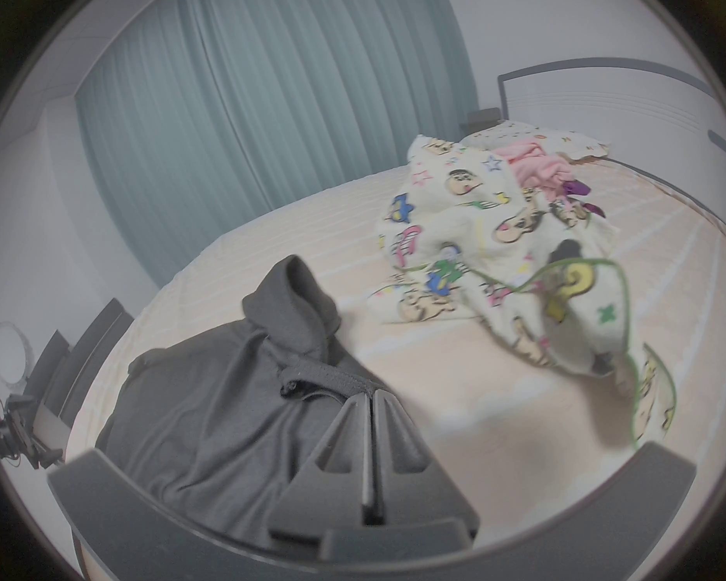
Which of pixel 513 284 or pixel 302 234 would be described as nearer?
pixel 513 284

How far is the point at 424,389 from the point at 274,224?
2.627ft

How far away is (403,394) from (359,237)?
29.1 cm

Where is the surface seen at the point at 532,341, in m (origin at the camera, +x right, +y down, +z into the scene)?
(0.108, 0.032, 0.103)

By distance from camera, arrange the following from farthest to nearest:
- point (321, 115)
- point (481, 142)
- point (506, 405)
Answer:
point (321, 115) → point (481, 142) → point (506, 405)

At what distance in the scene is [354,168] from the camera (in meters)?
1.280

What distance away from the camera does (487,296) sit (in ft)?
0.443

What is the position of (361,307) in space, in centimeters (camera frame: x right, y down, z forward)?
(-0.1, 1.9, 21.8)

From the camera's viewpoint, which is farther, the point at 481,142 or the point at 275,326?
the point at 481,142

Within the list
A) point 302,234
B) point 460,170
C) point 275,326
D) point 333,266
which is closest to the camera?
point 275,326

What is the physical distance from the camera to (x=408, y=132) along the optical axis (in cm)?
115.7

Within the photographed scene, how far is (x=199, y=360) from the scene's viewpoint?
0.199 metres

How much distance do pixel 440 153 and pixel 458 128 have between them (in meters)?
1.527

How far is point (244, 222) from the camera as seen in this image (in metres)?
1.416

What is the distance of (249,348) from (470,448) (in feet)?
0.677

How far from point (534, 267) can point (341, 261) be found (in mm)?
252

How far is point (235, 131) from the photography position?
3.306ft

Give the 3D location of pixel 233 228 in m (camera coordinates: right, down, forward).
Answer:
(-1.046, -0.505, 1.429)

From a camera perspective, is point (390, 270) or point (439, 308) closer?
point (439, 308)

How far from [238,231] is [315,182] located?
0.657 m

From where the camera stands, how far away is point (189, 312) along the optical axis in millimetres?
362

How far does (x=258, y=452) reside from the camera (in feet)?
0.364

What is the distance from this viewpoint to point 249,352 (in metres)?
0.184
